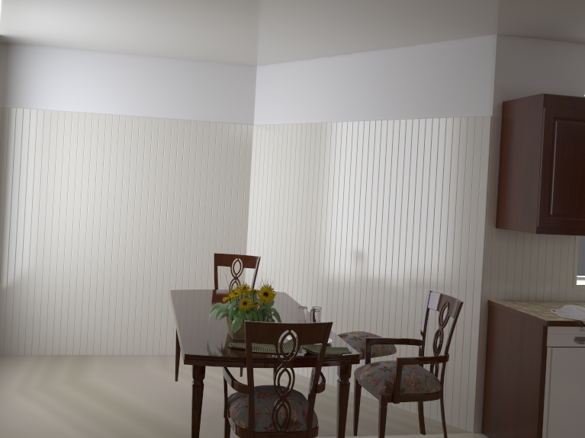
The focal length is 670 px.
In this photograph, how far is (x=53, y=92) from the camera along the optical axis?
5322 mm

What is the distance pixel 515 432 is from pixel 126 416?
2281 mm

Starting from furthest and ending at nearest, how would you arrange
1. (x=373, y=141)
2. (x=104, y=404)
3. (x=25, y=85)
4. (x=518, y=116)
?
(x=25, y=85), (x=373, y=141), (x=104, y=404), (x=518, y=116)

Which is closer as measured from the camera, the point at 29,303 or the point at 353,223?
the point at 353,223

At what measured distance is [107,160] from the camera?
5433 millimetres

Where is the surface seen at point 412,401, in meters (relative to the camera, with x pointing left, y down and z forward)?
(-0.56, 0.85, 3.19)

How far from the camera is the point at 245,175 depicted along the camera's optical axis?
5.68 meters

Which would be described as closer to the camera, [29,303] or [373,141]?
[373,141]

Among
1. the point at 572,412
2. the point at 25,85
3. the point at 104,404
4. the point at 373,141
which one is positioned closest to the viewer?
the point at 572,412

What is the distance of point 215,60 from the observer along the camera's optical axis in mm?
5492

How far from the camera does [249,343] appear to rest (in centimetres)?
254

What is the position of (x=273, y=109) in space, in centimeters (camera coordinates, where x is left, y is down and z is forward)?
(16, -90, 551)

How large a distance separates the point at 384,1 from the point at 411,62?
110 cm

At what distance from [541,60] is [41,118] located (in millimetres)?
3727

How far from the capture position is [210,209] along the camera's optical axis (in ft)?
18.5

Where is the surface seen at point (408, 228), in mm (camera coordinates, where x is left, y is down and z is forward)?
(-779, 60, 4538)

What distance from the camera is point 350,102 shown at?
4920mm

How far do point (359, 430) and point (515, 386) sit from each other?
0.96 metres

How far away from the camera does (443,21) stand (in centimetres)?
385

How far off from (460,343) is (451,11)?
2.03 m

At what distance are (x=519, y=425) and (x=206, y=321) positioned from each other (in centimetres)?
186

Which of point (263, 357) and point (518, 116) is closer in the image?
point (263, 357)

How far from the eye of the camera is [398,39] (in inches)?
172
